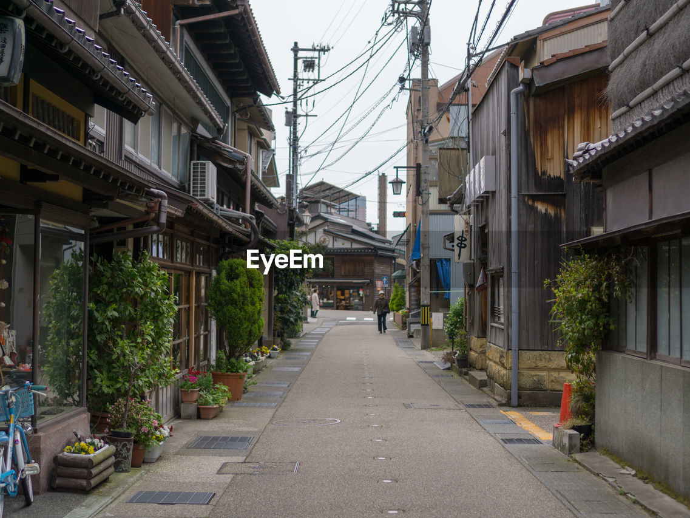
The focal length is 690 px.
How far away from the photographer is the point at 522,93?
13.8 meters

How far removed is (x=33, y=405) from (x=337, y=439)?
485 centimetres

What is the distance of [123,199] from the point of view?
7940 millimetres

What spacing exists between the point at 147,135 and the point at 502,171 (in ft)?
23.8

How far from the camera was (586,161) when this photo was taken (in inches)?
341

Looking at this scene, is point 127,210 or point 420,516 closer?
point 420,516

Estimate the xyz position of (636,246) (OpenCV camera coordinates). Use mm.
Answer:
(3480, -145, 8291)

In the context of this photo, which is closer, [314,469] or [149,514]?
[149,514]

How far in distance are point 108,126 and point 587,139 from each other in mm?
8882

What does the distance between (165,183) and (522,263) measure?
7.09 metres

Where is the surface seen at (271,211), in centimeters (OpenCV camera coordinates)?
(-344, -222, 3250)

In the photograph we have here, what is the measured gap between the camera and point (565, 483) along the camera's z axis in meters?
7.85

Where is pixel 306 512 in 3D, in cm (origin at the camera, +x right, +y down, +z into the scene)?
(-38, 246, 675)

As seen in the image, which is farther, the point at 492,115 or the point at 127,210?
the point at 492,115

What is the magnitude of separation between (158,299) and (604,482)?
223 inches

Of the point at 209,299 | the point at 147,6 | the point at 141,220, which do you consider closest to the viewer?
the point at 141,220

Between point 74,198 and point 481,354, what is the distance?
40.3ft

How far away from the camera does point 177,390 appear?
12100 millimetres

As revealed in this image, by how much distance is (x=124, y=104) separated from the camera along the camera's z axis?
8.46 m

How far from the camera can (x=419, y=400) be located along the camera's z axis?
14680 mm

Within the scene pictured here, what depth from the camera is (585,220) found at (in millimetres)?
13330

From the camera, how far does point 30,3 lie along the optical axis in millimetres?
5397

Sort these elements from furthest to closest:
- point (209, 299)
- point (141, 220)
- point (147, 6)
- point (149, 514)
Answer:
point (209, 299) > point (147, 6) > point (141, 220) > point (149, 514)
